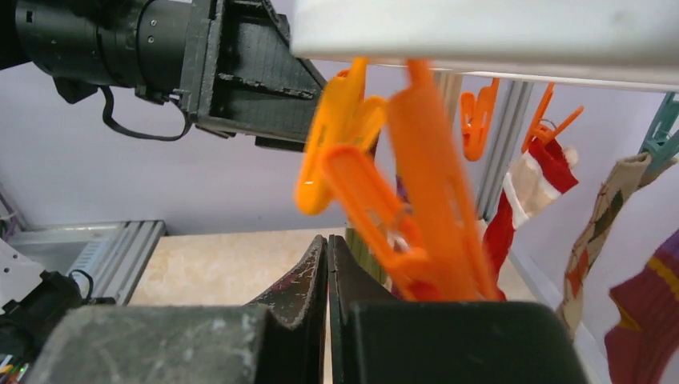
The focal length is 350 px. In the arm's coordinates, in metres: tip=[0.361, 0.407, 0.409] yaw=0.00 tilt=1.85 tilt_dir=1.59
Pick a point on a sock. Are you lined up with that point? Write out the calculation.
Sock: pixel (538, 178)
Going straight down, the gripper lands at: (330, 242)
Gap right in the picture ~ 0.171 m
Gap up in the picture ~ 0.130 m
Picture right, in the arm's axes = (cos(yaw), sin(yaw)) = (cos(0.00), sin(0.00)) = (1.000, 0.000)
Picture up, in the arm's axes = (-sin(yaw), cos(yaw)) = (0.000, 1.000)
Move = gap right * picture right + gap up * picture up = 0.171 * (1.000, 0.000) + 0.130 * (0.000, 1.000) = (0.171, 0.130) m
Goal = tip + move = (0.361, 0.407) + (0.171, 0.130) = (0.532, 0.537) m
Distance to move = sqrt(0.171**2 + 0.130**2) = 0.215 m
Lined up (within 0.02 m)? 0.215 >= 0.02, so no
